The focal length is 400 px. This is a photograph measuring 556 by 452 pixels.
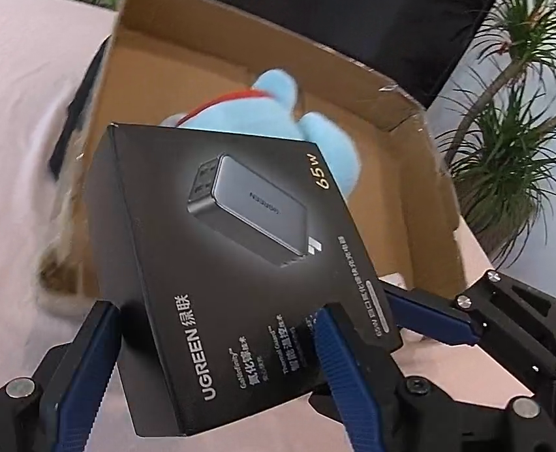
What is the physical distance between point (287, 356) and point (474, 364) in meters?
0.429

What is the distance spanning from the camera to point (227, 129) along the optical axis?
0.906ft

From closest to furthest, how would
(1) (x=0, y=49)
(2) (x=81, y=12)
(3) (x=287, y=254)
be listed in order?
(3) (x=287, y=254) < (1) (x=0, y=49) < (2) (x=81, y=12)

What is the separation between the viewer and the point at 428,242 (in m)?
0.458

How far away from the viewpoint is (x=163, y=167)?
119 millimetres

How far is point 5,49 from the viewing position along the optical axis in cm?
41.5

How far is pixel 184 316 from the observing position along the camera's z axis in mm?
102

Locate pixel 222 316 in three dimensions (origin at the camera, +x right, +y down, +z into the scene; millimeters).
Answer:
(-15, 25, 108)

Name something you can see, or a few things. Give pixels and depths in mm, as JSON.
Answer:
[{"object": "toy", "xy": [284, 105], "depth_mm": 303}, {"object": "black UGREEN charger box", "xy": [238, 261], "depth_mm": 118}, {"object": "cardboard box", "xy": [427, 190], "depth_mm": 478}]

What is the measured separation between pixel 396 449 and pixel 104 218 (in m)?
0.104

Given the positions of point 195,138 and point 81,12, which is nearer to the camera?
point 195,138

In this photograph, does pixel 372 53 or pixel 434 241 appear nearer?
pixel 434 241

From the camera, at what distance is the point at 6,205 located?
0.883ft

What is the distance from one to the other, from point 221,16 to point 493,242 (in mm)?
1509

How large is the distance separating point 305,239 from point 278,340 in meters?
0.036

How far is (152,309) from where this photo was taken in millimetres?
99

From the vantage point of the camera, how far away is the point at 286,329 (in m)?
0.118

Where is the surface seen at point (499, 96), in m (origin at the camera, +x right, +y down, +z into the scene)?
(0.908, -0.491, 1.388)
